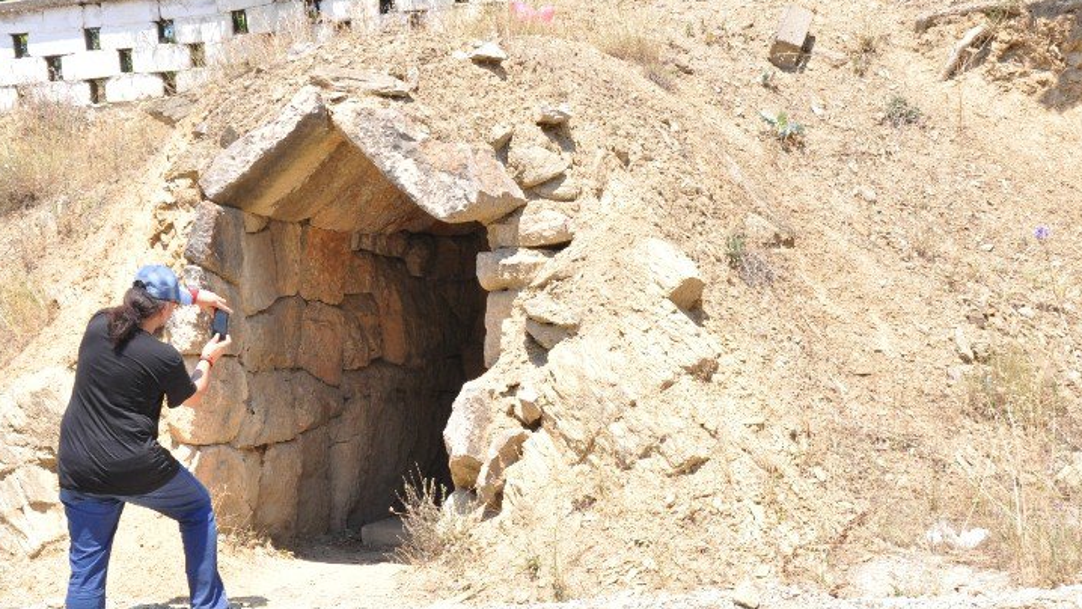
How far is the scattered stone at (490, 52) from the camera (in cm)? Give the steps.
Endpoints: (467, 55), (508, 55)
True size ≈ 27.3 cm
Apparent size = 508 − 467 = 41 px
Focal length ≈ 1190 px
Depth = focal length × true size / apparent size = 1190 × 27.3 / 41 = 792.4 cm
